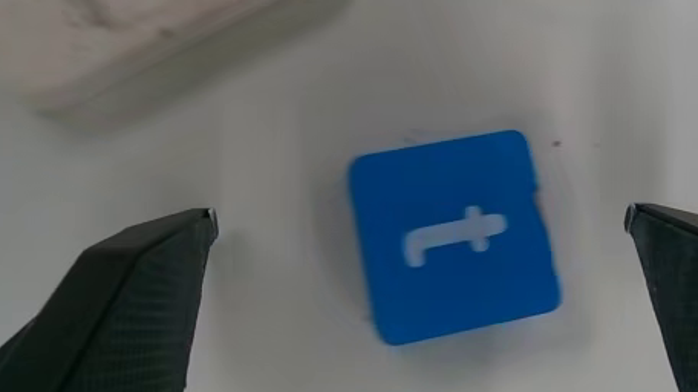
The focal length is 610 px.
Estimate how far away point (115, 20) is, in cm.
10.4
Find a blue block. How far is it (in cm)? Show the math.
Position in the image: (450, 224)
Opposite edges: (434, 143), (471, 328)
Span in pixels = √((471 − 434)² + (328 − 143)²) = 189 px
Physical span ≈ 3.1 cm
Depth = focal length × physical span / span in pixels = 610 × 3.1 / 189 = 10.0 cm
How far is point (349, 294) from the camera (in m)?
0.108
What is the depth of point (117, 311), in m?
0.066
